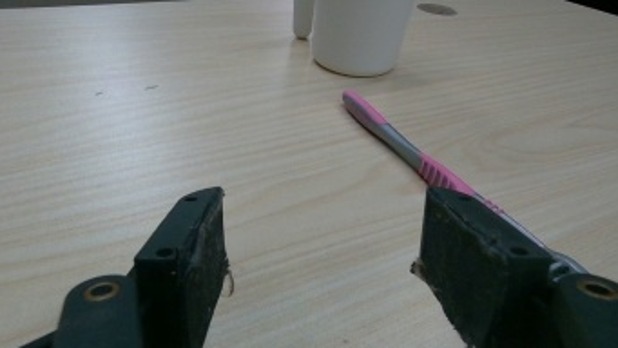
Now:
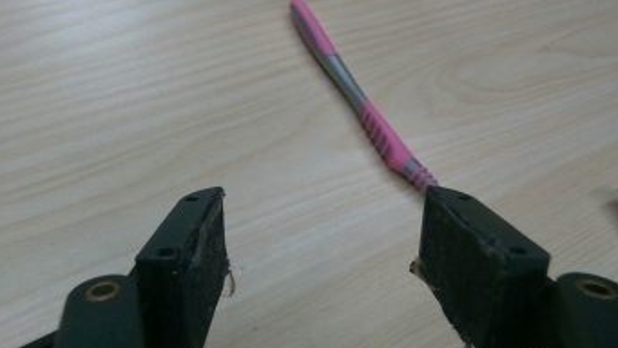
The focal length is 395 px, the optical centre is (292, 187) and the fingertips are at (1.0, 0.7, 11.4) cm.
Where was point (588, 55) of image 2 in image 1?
[615, 129]
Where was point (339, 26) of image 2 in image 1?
[385, 112]
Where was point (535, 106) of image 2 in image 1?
[579, 163]
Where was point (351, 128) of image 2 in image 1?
[410, 178]
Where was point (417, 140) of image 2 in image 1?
[475, 187]
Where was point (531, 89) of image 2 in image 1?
[571, 152]
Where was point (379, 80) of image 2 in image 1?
[428, 146]
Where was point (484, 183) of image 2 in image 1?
[552, 221]
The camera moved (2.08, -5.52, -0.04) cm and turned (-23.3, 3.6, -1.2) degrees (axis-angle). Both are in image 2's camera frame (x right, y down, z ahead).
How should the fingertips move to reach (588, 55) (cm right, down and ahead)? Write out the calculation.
Match in image 1: (615, 129)
Lens distortion: small
With the camera's turn undone = (615, 129) rotated by (23.3, -3.6, 1.2) degrees = (623, -40)
Shift in y = -40 - 55 = -95 px
Pixels from centre = -40 - 187 = -227 px
Depth = (focal length * move down - pixels from centre * move ahead) / shift = (395 * (-5.52) - (-227) * (-0.04)) / (-95) = (-2180.4 - 9.08) / (-95) = -2189.48 / (-95) = 23.0 cm
Right of the camera ~ 17.4 cm
Down from the camera ~ -7.8 cm
Offset = (right, down, depth) - fingertips = (17.4, -7.8, 23.0) - (1.0, 0.7, 11.4) = (16.4, -8.5, 11.6) cm
Between the fingers? no
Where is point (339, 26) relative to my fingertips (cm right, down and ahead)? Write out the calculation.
Match in image 1: (385, 112)
Lens distortion: small
With the camera's turn undone = (385, 112) rotated by (23.3, -3.6, 1.2) degrees = (377, -75)
Shift in y = -75 - 26 = -101 px
Pixels from centre = -75 - 187 = -262 px
Depth = (focal length * move down - pixels from centre * move ahead) / shift = (395 * (-5.52) - (-262) * (-0.04)) / (-101) = (-2180.4 - 10.48) / (-101) = -2190.88 / (-101) = 21.7 cm
Right of the camera = (x - centre x) * depth / focal length = (339 - 292) * 21.7 / 395 = 2.6 cm
Down from the camera = (y - centre y) * depth / focal length = (26 - 187) * 21.7 / 395 = -8.8 cm
Offset = (right, down, depth) - fingertips = (2.6, -8.8, 21.7) - (1.0, 0.7, 11.4) = (1.6, -9.5, 10.3) cm
Between the fingers? no
